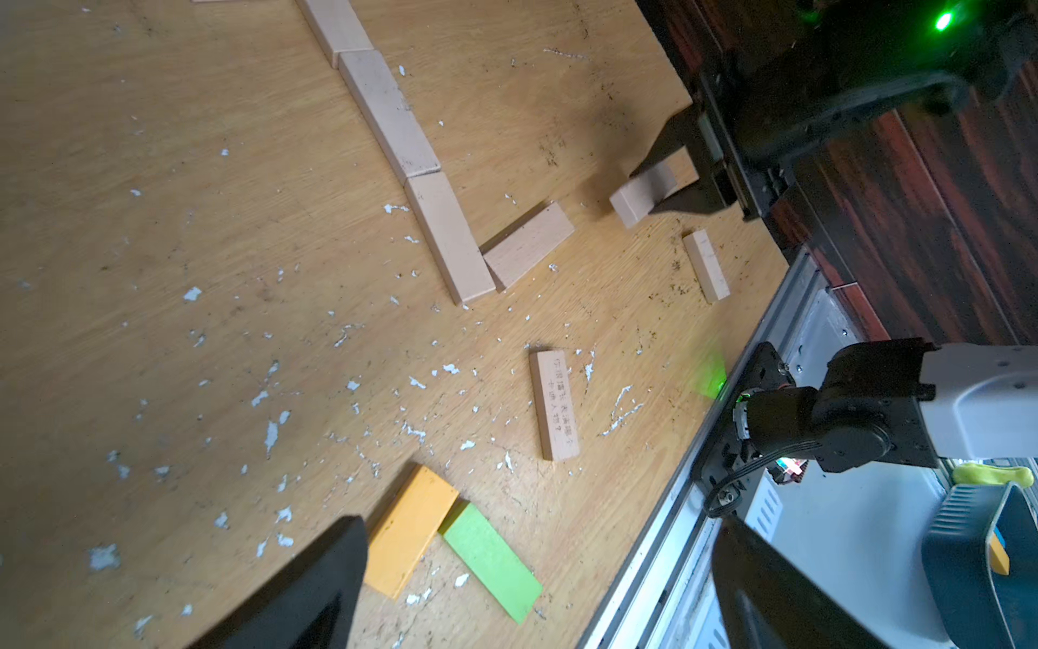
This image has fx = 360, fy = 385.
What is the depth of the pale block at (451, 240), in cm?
24.1
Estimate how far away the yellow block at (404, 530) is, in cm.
20.4
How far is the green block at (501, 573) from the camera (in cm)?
22.9
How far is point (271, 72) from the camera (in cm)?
23.4
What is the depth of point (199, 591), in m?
0.171
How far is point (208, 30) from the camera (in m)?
0.222
